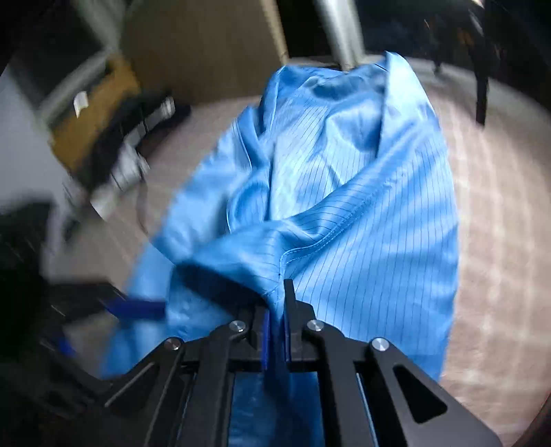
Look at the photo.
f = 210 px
A string stretched from pixel (287, 253) to pixel (343, 347) would measure 0.070 m.
A string stretched from pixel (422, 170) to pixel (423, 244) would measure 0.071 m.
A string stretched from pixel (290, 330) to pixel (237, 278) would measure 0.040 m.
Weighing pixel (343, 347) against pixel (423, 244) for camera distance, the nearer is pixel (343, 347).
Looking at pixel (290, 330) and pixel (287, 253), the one further back is pixel (287, 253).
In this photo, of pixel (422, 170) and pixel (237, 278), the more distant one is pixel (422, 170).
From where the picture was taken, pixel (350, 252) is about 0.126 m away.
